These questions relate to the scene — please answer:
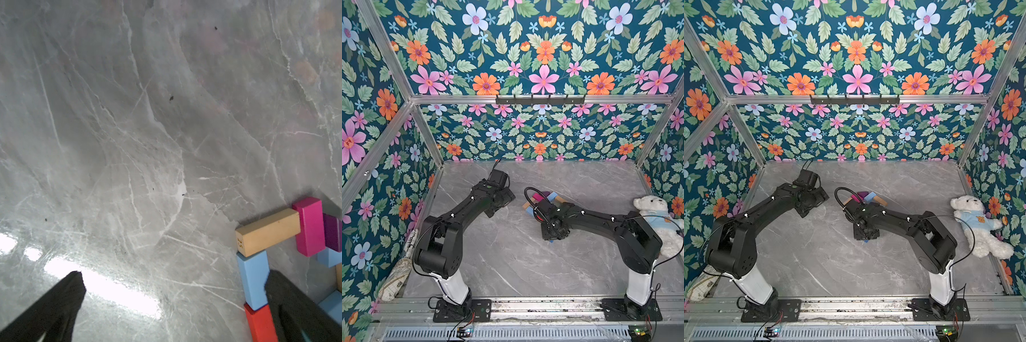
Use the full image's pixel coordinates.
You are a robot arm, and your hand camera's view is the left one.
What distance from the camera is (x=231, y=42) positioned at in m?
0.182

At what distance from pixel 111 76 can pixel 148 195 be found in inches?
3.88

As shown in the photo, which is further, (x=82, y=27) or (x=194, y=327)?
(x=194, y=327)

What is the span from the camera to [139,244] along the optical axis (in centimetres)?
17.9

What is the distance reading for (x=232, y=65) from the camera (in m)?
0.184

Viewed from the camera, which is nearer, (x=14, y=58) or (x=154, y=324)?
(x=14, y=58)

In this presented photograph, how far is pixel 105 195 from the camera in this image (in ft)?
0.547

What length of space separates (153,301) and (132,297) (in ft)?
0.070

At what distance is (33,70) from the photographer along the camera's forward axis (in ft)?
0.476

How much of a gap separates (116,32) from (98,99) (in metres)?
0.053

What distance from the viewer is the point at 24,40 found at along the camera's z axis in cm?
14.2

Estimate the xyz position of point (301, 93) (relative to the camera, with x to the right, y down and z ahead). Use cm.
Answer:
(14.8, -8.2, 20.9)

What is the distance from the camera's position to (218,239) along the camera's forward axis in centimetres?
20.1

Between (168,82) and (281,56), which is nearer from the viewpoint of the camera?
(168,82)

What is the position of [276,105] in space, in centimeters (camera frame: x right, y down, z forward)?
(11.5, -6.6, 20.2)

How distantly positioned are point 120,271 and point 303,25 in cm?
30.2

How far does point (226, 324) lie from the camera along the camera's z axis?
0.216m
